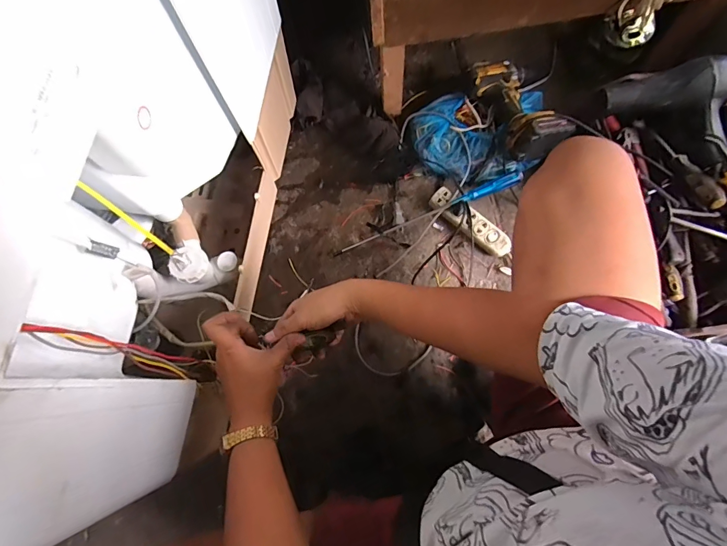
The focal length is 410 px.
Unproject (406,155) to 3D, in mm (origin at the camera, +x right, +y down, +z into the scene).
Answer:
(91, -249, 860)

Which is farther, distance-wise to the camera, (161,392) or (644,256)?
(644,256)

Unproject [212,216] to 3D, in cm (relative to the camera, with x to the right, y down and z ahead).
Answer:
(-28.9, -10.7, 77.6)

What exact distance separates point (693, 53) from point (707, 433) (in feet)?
2.877

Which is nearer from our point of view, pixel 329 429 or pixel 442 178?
pixel 329 429

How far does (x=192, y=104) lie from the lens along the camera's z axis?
0.490 meters

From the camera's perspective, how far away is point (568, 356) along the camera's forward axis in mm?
318

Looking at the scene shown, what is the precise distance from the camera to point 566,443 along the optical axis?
34.8cm

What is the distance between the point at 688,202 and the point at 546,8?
15.34 inches

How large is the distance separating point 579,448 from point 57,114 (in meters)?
0.449

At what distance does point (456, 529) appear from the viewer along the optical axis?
1.061 feet

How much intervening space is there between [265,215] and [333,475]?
0.446 metres

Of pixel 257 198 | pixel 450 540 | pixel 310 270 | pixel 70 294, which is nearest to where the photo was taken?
pixel 450 540

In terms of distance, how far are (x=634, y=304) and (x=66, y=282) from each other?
1.868 feet

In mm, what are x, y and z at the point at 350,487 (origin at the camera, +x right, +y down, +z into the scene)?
(-21, 331, 629)

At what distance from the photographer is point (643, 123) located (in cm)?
77.5

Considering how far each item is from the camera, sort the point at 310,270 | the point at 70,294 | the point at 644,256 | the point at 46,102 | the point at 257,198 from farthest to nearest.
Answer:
the point at 310,270, the point at 257,198, the point at 644,256, the point at 70,294, the point at 46,102

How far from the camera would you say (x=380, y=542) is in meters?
0.427

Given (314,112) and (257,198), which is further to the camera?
(314,112)

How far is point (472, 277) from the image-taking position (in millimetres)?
788

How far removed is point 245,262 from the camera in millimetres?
631

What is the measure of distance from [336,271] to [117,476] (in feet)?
1.665

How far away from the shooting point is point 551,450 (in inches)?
13.91
